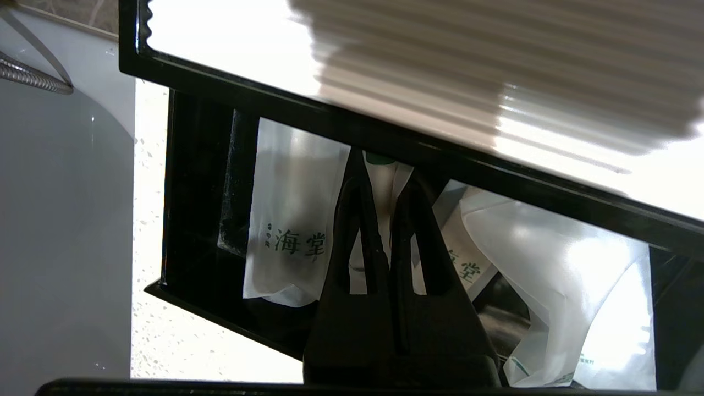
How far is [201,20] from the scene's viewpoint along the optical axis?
0.339 ft

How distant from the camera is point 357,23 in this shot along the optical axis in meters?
0.094

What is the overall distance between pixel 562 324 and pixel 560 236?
0.030 metres

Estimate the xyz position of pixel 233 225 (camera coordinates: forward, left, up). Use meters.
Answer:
(0.178, 0.059, -0.012)

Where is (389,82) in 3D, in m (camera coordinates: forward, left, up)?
(0.096, -0.010, 0.032)

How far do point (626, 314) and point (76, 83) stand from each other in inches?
24.79

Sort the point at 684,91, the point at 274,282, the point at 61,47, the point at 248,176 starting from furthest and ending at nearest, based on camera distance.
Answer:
the point at 61,47
the point at 248,176
the point at 274,282
the point at 684,91

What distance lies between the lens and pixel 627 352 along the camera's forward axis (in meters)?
0.129

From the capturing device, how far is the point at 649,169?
8.8 centimetres

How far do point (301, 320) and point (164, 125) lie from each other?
0.128m

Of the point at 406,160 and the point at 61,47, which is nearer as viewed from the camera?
the point at 406,160

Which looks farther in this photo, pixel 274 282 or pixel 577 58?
pixel 274 282

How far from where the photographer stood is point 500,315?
159 mm

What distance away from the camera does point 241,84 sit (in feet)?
0.350

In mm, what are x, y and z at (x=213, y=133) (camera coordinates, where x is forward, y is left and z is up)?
(150, 58, 28)

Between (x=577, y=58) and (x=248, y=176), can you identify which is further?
(x=248, y=176)

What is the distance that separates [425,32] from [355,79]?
0.84 inches

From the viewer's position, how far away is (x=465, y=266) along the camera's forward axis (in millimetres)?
153

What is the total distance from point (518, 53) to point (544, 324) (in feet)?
0.321

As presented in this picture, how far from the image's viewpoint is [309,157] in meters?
0.125

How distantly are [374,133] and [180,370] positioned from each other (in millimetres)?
254

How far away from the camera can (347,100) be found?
0.330 ft

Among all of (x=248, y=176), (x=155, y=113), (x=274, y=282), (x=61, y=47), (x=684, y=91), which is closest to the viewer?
(x=684, y=91)
